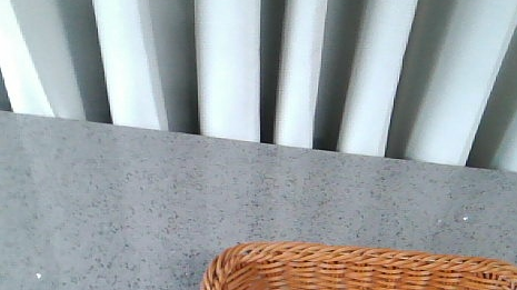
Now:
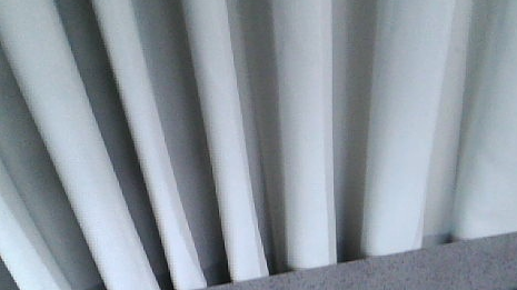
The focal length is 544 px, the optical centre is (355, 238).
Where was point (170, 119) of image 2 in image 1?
out of view
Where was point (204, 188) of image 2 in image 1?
[350, 19]
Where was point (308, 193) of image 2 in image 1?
[473, 57]
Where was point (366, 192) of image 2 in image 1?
out of view
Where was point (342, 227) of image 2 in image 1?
[485, 126]
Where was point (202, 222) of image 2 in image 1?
[333, 67]
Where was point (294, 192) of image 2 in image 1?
[456, 52]
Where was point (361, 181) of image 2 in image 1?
out of view
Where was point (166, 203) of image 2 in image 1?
[307, 18]
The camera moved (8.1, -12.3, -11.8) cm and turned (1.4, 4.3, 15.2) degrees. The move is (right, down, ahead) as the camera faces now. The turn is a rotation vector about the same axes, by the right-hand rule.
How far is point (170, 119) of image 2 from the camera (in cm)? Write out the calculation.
In image 1: out of view, so can't triangulate
Estimated depth ≈ 55.8 cm
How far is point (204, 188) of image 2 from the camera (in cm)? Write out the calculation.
In image 1: (350, 19)
Lens distortion: small
Corrected for the turn = (350, 19) rotated by (-1.4, -4.3, -15.2) degrees = (254, 47)
Shift in y = 47 − 188 = -141 px
Pixels from centre = 47 − 238 = -191 px
Depth = (focal length × move down − pixels from centre × move ahead) ÷ shift = (544 × (-12.3) − (-191) × (-11.8)) ÷ (-141) = (-6691.2 − 2253.8) ÷ (-141) = -8945 ÷ (-141) = 63.4 cm
